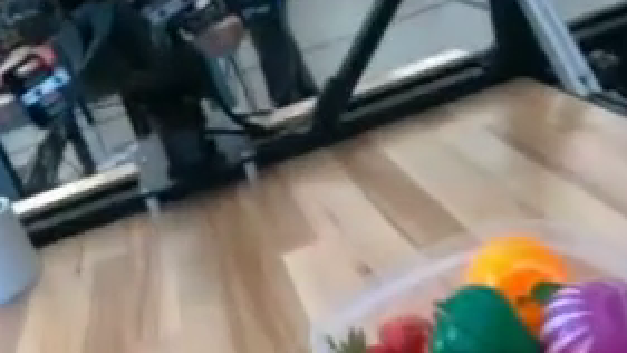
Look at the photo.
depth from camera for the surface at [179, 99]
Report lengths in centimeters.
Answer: 76.8 cm
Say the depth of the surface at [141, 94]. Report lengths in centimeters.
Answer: 76.1 cm
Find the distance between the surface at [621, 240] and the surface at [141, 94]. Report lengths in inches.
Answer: 19.3 in
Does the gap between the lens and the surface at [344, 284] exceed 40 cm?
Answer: yes
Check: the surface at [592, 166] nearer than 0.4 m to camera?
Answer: no
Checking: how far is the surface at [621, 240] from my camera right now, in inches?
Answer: 18.8 in
